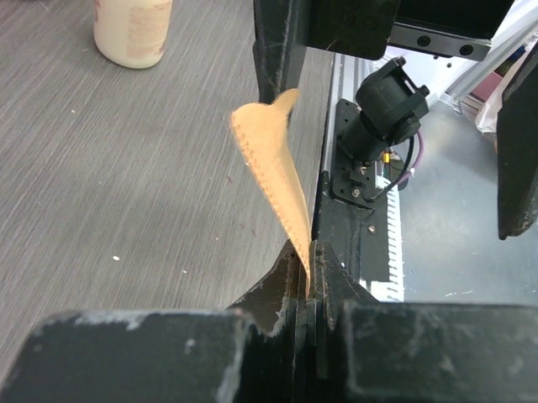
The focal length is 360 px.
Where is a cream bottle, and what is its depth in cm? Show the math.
Location: (131, 21)
Opposite edges: (94, 34), (166, 34)
Size in the image = 166 − 94 = 72 px
Real size ≈ 7.9 cm
Distance = focal length × real size / size in the image = 360 × 7.9 / 72 = 39.5 cm
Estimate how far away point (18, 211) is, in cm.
31.5
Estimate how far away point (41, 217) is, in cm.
32.2
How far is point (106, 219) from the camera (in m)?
0.346
